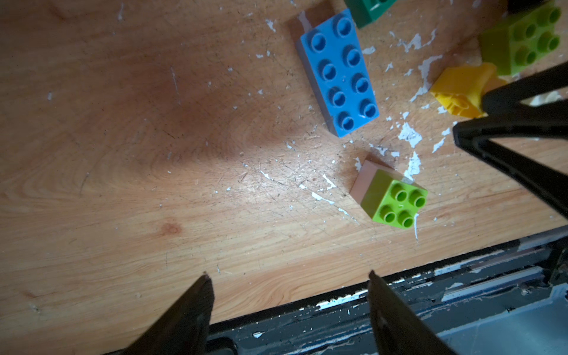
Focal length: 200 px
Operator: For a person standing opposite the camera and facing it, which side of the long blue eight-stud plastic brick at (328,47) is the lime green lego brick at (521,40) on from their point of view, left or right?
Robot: left
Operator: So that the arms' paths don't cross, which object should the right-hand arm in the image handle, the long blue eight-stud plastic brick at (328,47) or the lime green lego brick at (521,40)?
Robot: the lime green lego brick
